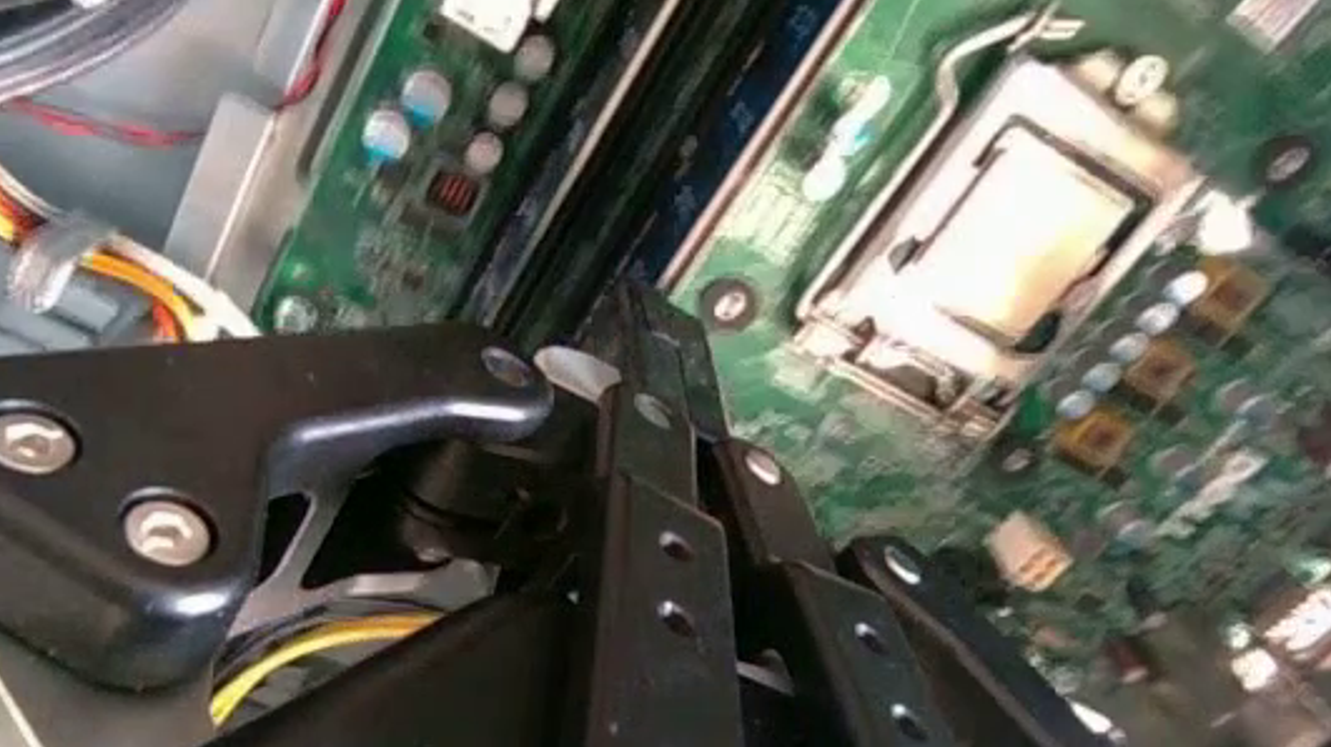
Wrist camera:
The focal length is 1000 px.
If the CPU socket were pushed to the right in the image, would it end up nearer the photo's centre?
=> no
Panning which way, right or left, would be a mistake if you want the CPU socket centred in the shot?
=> left
